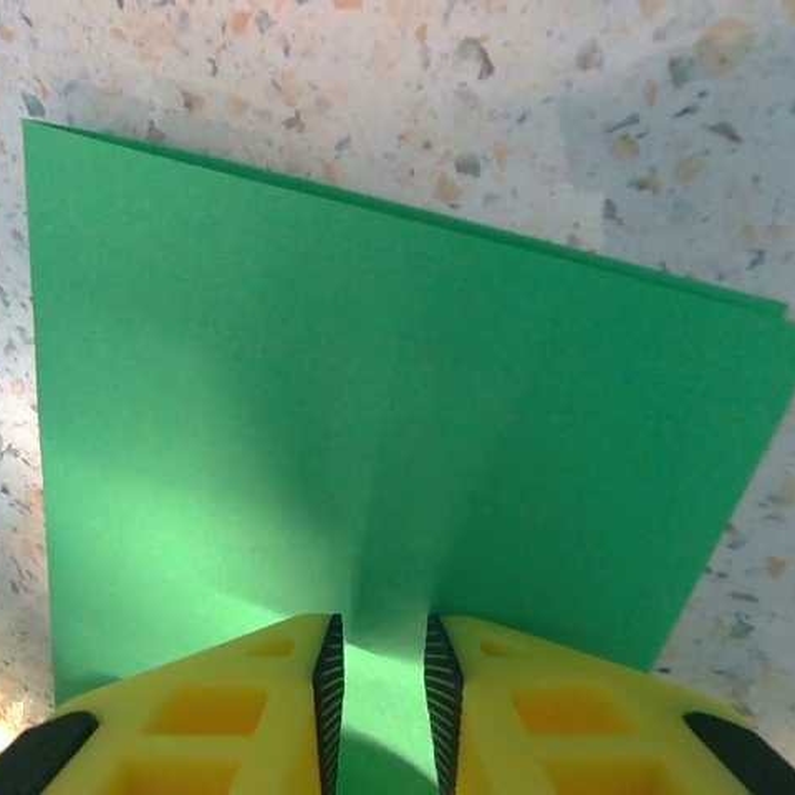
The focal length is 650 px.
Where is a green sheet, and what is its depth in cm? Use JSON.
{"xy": [325, 398], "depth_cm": 8.4}
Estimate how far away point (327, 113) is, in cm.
7.5
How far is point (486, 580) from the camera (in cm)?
8.4
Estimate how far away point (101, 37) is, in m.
0.08
